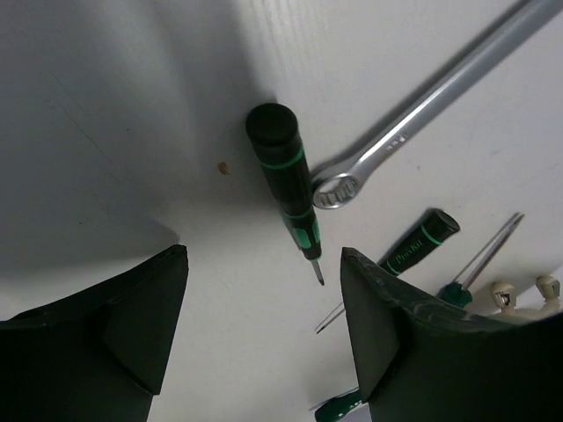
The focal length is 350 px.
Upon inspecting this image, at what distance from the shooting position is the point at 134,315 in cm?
9.5

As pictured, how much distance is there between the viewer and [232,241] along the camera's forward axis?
6.39 inches

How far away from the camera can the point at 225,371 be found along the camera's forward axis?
28.7 centimetres

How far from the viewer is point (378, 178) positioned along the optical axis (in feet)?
0.549

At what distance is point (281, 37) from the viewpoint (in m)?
0.100

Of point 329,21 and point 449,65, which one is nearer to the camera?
point 329,21

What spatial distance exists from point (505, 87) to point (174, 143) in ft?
0.473

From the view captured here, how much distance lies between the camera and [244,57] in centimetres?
10.0

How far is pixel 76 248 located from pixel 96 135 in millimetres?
52

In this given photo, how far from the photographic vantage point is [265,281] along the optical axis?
20.1cm

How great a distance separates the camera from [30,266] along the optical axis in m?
0.130

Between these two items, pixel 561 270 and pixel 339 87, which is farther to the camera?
pixel 561 270

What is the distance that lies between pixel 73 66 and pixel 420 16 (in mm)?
105

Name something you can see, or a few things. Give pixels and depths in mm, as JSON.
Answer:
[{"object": "silver wrench", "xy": [422, 114], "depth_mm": 141}, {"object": "small screwdriver", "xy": [286, 185], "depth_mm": 126}]

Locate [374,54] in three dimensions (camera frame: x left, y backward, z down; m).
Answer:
(-0.033, -0.115, -0.054)

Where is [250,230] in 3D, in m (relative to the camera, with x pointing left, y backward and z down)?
(0.011, -0.161, 0.008)

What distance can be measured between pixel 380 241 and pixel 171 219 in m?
0.133

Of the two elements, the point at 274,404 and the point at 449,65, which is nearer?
the point at 449,65
